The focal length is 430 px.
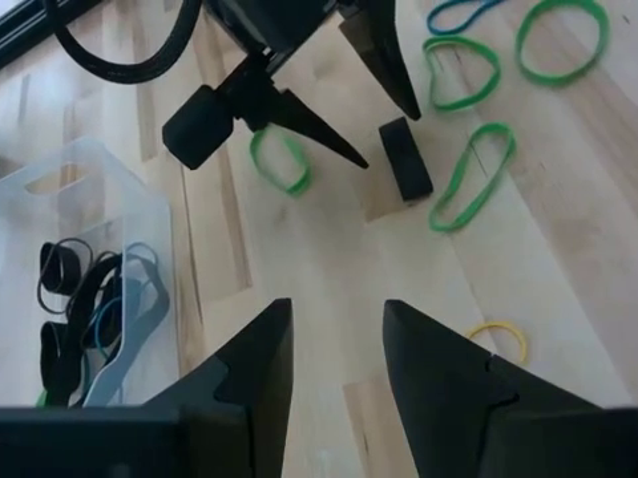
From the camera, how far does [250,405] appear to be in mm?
58

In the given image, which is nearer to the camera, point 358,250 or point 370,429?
point 370,429

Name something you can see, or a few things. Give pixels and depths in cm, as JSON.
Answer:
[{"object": "bin", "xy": [72, 266], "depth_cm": 35.2}]

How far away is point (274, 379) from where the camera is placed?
75mm

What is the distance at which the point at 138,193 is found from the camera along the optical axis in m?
0.372

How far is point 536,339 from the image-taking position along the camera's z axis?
0.223m

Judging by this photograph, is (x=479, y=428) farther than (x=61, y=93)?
No

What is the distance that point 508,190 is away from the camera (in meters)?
0.255

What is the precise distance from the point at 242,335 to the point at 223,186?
0.881 ft

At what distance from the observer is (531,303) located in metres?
0.230

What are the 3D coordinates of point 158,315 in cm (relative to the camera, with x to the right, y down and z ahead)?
(-11.7, 5.6, 30.9)

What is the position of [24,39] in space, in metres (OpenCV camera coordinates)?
(-0.381, -0.259, 0.537)

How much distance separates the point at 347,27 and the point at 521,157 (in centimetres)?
12.8

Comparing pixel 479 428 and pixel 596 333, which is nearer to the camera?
pixel 479 428

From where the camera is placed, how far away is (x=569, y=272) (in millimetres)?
229

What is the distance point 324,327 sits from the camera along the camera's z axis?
0.266m

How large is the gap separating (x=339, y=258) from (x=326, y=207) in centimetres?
3.9

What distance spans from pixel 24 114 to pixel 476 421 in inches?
23.46
